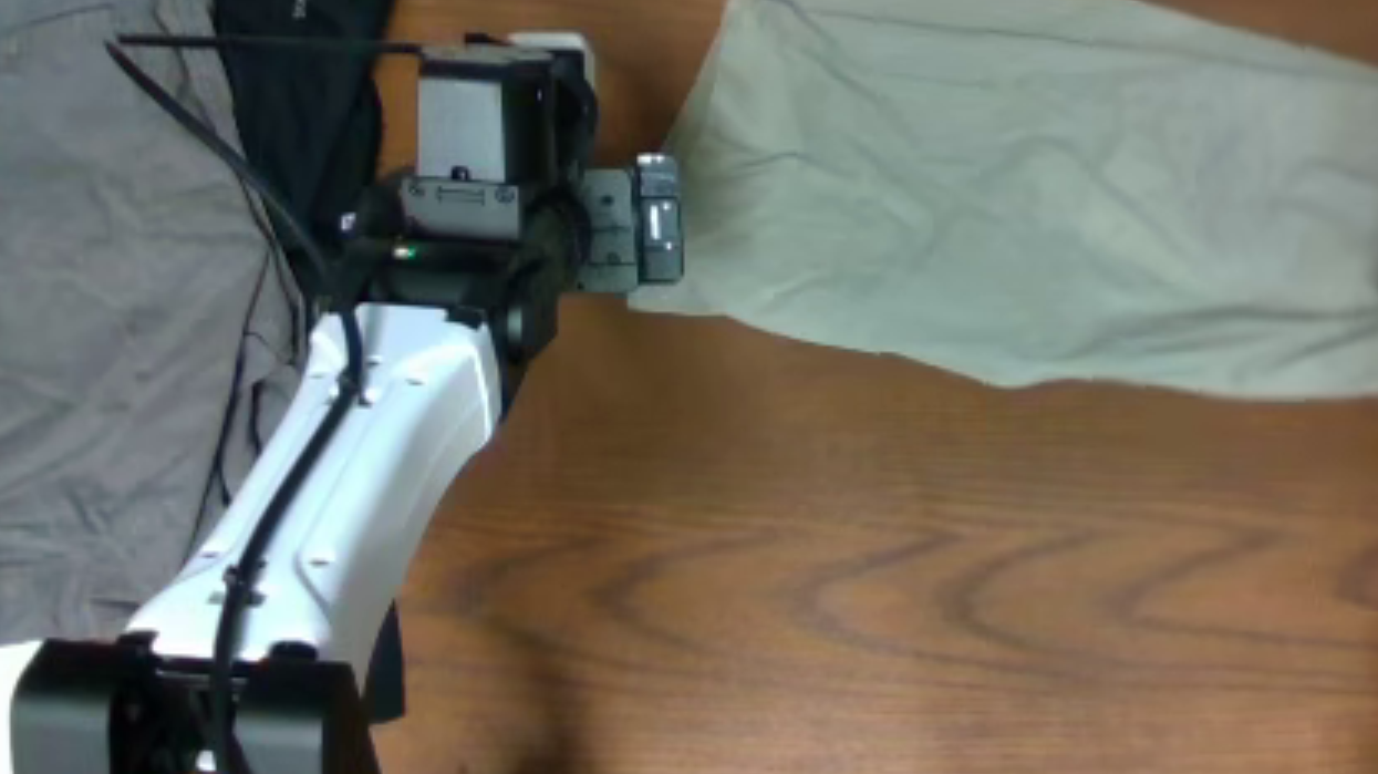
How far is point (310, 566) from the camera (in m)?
0.470
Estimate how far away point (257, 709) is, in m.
0.421
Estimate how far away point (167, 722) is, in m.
0.459
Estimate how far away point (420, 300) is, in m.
0.584
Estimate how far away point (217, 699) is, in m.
0.450
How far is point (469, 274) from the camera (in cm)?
60.0
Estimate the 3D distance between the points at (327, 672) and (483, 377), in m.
0.171
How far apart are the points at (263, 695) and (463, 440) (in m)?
0.167
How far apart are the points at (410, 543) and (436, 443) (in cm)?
3.8
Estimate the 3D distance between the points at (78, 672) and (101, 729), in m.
0.018
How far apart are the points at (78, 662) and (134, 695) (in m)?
0.027
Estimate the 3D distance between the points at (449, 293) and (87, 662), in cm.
20.2
